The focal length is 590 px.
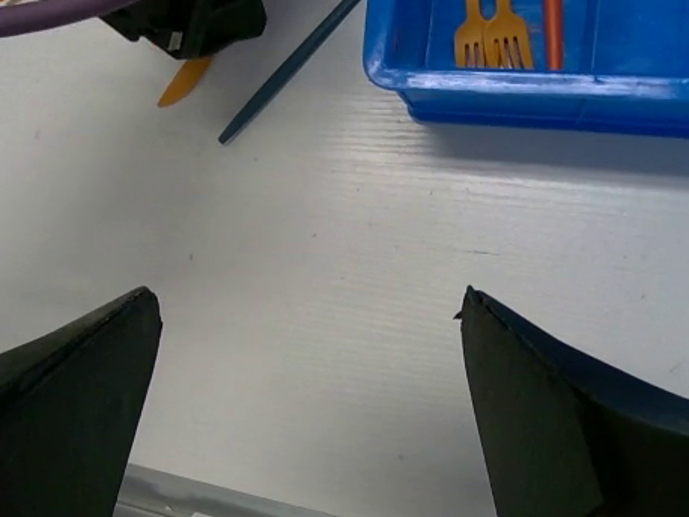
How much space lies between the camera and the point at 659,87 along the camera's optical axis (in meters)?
0.211

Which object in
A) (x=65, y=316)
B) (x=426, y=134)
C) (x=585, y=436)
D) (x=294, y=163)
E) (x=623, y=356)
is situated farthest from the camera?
(x=65, y=316)

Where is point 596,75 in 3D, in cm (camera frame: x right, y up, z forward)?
(9.4, 6.8, 21.8)

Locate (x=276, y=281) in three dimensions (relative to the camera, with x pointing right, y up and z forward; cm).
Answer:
(-4.0, -1.3, 34.3)

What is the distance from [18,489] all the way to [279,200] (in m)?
0.267

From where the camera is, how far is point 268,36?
1.129 ft

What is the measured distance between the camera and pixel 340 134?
332mm

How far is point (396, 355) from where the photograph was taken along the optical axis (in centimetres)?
32.4

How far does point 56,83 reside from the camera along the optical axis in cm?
38.6

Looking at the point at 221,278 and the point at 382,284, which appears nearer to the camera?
the point at 382,284

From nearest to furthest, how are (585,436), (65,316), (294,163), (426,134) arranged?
(585,436), (426,134), (294,163), (65,316)

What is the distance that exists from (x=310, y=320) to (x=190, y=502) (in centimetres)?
13.9

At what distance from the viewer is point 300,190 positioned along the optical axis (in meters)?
0.339

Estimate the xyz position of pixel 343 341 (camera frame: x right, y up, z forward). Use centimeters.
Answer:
(-0.1, -4.6, 33.2)

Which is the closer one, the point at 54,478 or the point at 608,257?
the point at 54,478

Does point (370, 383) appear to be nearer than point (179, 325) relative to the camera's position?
Yes

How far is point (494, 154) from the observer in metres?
0.309

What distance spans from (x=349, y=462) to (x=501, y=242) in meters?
0.147

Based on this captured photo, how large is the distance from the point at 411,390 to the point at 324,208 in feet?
0.365

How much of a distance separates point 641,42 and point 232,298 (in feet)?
0.842

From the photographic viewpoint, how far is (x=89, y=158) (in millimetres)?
379

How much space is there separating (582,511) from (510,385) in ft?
0.107

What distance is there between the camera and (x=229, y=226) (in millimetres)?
351
